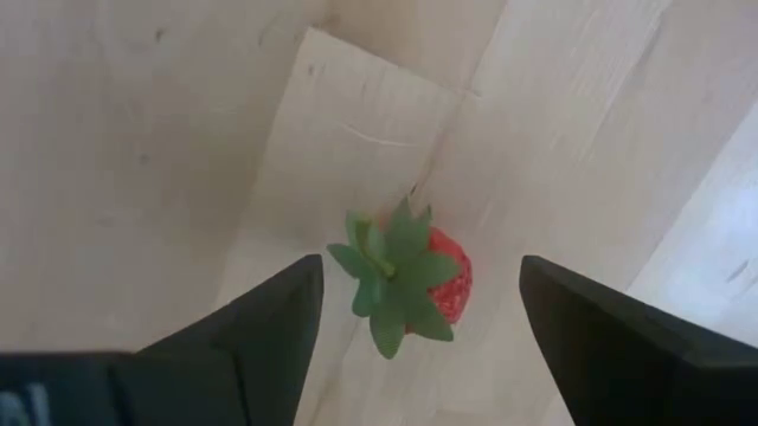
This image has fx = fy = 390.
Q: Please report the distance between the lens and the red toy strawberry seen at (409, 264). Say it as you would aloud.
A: ten centimetres
